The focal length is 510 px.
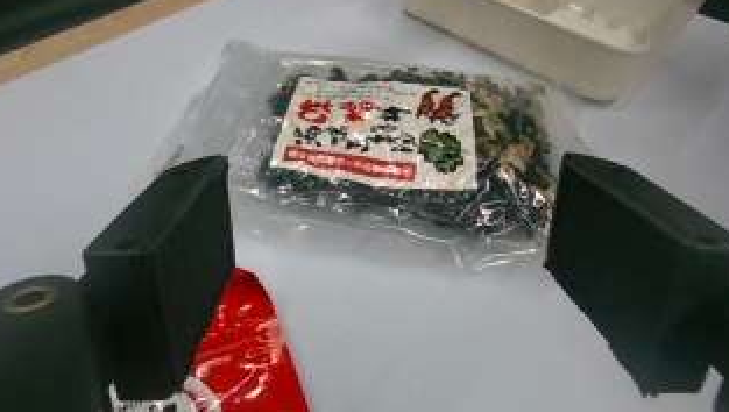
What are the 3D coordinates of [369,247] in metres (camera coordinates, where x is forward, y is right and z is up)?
(0.288, 0.003, -0.024)

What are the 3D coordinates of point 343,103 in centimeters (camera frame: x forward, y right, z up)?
(33.9, -1.4, 6.8)

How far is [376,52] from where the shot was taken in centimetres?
42.6

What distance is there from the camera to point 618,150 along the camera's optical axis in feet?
1.181

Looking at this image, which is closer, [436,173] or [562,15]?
[436,173]

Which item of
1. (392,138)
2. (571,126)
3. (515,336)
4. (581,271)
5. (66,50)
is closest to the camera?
(581,271)

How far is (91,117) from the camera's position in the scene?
13.74 inches

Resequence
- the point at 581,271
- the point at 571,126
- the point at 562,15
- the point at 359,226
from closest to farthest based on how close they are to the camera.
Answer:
the point at 581,271, the point at 359,226, the point at 571,126, the point at 562,15

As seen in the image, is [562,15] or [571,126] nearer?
[571,126]

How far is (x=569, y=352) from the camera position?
0.826 ft

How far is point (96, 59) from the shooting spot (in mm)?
395

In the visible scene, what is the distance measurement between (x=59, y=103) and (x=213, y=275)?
33.3 cm

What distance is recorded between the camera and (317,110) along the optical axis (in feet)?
1.090

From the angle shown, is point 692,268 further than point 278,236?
No

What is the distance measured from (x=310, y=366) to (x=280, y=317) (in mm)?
31

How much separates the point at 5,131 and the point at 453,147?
29.6cm

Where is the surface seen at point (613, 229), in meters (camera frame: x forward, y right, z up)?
(0.087, 0.043, -0.004)

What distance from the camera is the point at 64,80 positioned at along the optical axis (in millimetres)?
376

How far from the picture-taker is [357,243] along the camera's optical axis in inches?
11.39

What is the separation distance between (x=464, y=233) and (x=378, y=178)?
0.197 ft

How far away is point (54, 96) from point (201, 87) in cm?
10.3

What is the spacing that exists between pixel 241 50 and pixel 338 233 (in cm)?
19.5

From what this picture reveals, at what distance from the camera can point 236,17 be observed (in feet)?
1.486
